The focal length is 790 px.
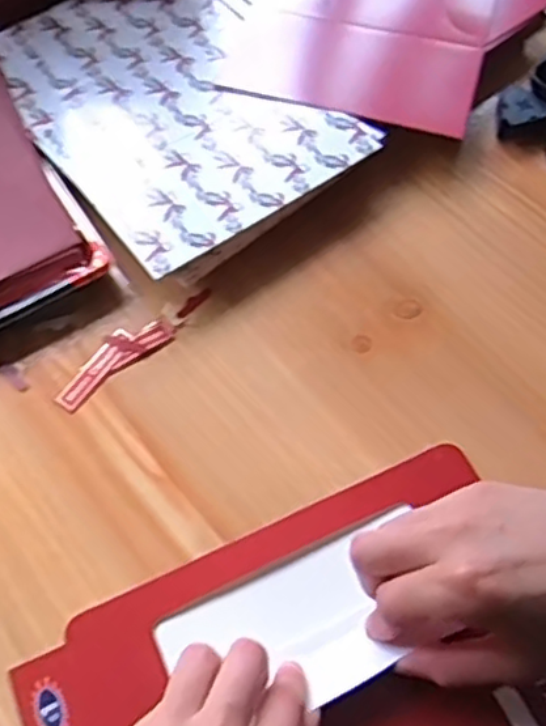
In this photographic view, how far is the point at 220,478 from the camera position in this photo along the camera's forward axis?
43.7 centimetres

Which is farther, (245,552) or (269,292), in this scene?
(269,292)

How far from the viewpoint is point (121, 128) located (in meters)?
0.522

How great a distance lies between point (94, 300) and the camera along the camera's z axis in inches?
19.35

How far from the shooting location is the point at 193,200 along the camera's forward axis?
49.3 centimetres

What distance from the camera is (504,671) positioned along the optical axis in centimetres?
34.1

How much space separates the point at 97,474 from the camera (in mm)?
438

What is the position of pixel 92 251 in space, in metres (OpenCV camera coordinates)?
(-0.114, -0.070, 0.491)

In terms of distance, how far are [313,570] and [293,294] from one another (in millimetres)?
173

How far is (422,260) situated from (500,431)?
12.2 cm

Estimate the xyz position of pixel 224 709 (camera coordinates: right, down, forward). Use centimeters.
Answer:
(-1.9, 13.6, 31.6)

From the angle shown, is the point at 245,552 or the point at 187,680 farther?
the point at 245,552

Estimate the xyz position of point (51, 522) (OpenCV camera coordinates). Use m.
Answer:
(-0.119, 0.085, 0.426)

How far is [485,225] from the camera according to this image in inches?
20.26

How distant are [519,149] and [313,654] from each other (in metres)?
0.361

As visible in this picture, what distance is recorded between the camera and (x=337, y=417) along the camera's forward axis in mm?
452

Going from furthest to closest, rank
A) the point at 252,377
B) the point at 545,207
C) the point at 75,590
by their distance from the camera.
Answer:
the point at 545,207 > the point at 252,377 > the point at 75,590

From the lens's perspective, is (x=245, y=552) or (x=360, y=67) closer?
(x=245, y=552)

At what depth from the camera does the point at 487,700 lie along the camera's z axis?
1.229 ft

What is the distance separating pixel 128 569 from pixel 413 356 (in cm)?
20.1

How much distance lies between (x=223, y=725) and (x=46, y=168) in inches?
14.25

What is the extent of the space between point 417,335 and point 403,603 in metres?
0.184

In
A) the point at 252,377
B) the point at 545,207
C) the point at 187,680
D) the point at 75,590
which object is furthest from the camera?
the point at 545,207
